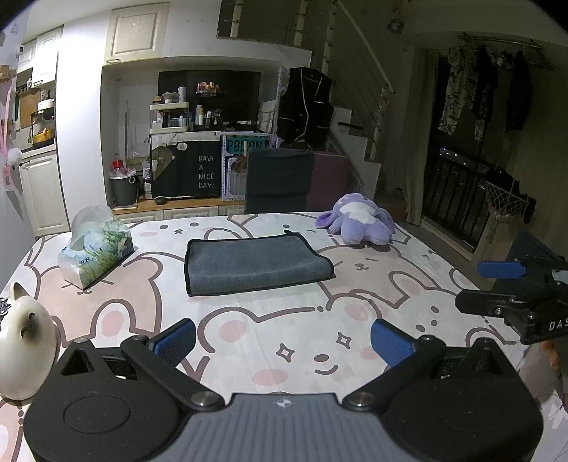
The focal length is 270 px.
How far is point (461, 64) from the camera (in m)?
1.372
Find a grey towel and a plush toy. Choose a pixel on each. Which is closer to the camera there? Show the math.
Grey towel: at (227, 265), depth ≈ 54.5 cm
Plush toy: at (355, 217), depth ≈ 71.3 cm
Comparison: 54.5 < 71.3
Closer: grey towel
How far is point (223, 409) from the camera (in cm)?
5.6
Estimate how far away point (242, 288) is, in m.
0.494
